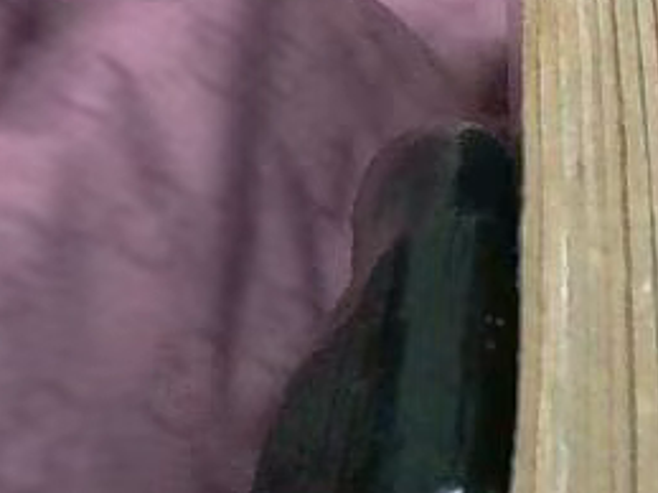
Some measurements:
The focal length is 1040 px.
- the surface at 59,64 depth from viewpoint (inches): 6.4
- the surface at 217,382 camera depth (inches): 6.0
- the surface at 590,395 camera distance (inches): 2.3
